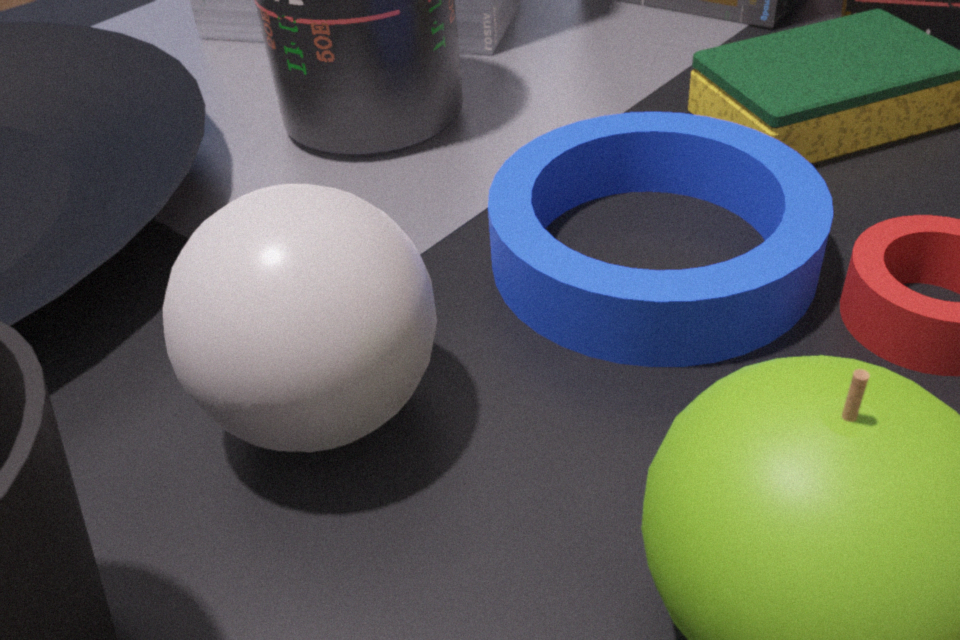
**Question:** Which one is closer to the lens, the point at (682, 436) or the sponge @ (832, 84), in this image?
**Answer:** The point at (682, 436)

**Question:** Checking: how far is the ball @ (299, 318) from my camera right now?
**Answer:** 196 millimeters

**Question:** What's the z-distance of the point at (951, 498) from the camera?
**Answer:** 147 millimeters

**Question:** How far is the sponge @ (832, 84) to the point at (682, 436)?
**Answer:** 201 millimeters

**Question:** How far back from the lens is the point at (184, 99)?
**Answer:** 347 millimeters

**Question:** Guess how far the point at (380, 373) is from the lens.
**Answer:** 207 millimeters

**Question:** the camera and the point at (557, 573) less than 90 millimeters apart? Write 1 for yes and 0 for no.
**Answer:** 0

